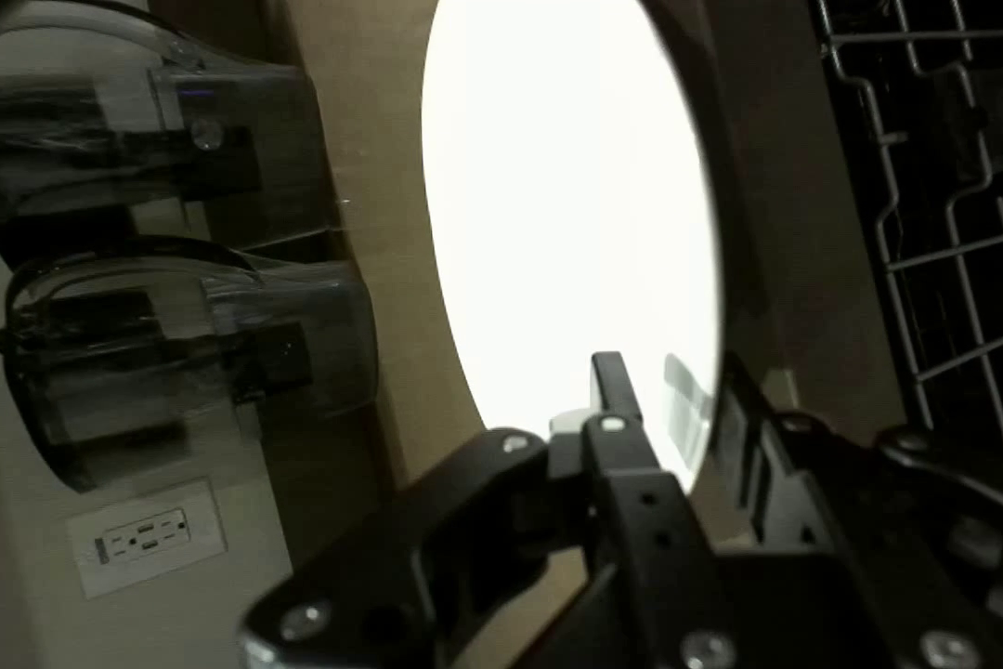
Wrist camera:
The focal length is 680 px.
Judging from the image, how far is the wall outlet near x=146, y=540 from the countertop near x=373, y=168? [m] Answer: 0.446
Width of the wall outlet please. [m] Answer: 0.079
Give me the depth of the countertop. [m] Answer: 0.488
